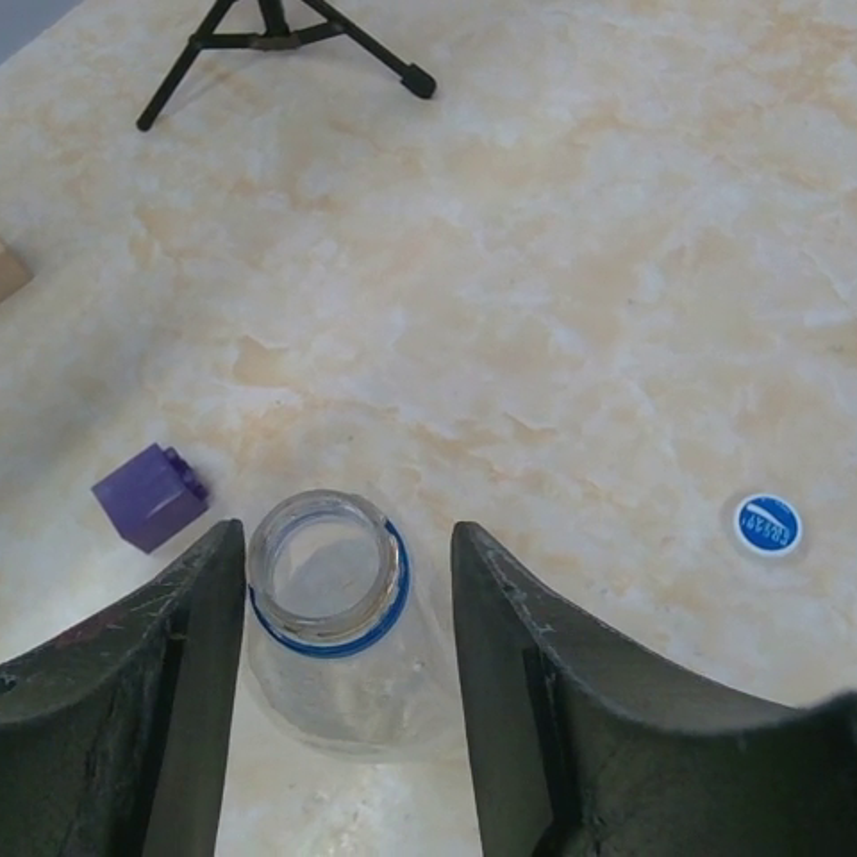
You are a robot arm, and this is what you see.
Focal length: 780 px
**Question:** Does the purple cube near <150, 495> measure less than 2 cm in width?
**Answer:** No.

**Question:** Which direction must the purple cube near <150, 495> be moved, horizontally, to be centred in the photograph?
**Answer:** right

